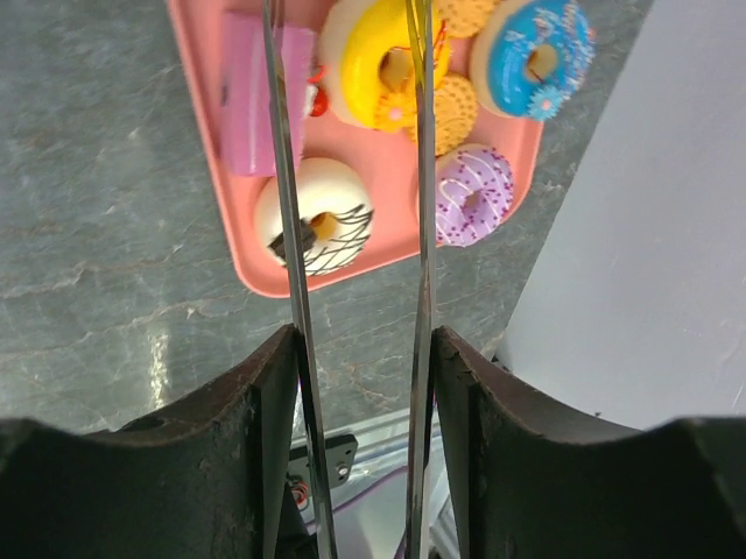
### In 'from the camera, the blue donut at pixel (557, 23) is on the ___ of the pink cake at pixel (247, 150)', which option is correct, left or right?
right

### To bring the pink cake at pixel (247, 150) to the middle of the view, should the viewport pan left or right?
left

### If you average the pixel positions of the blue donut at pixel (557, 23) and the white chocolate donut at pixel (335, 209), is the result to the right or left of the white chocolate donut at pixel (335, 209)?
right

